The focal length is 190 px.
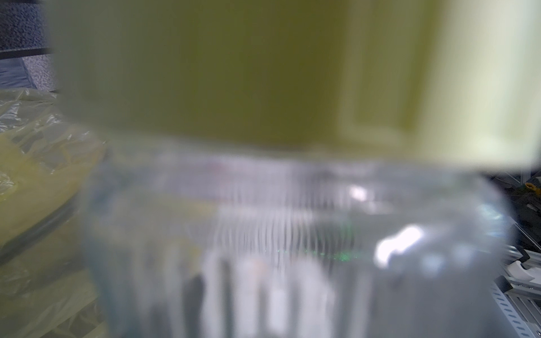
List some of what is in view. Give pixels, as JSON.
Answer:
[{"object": "blurred jar", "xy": [292, 248]}]

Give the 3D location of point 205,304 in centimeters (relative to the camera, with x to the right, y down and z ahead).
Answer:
(-2.8, 5.3, 7.8)

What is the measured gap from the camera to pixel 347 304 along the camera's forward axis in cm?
7.7

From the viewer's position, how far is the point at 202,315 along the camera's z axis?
2.94 inches

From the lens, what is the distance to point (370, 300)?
0.111 metres

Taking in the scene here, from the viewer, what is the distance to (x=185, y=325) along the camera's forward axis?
0.204ft

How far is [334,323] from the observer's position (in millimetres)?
93

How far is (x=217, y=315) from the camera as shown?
86 millimetres

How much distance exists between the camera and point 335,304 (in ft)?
0.287

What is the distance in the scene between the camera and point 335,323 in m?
0.093
